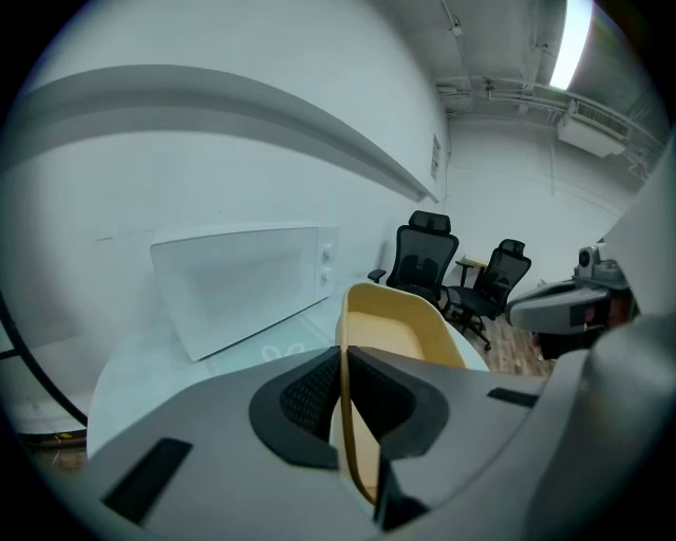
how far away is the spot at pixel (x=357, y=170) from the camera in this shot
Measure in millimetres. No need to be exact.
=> 964
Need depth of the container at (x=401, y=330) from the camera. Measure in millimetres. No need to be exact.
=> 161
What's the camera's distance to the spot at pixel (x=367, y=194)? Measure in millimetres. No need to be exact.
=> 1115
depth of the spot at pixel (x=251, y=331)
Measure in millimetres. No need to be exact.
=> 336
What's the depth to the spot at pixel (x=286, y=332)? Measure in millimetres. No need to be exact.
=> 384
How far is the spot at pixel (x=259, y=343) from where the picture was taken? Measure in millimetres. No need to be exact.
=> 332
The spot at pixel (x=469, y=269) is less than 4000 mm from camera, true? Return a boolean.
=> True
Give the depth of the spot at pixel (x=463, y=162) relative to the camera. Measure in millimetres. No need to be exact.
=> 1897
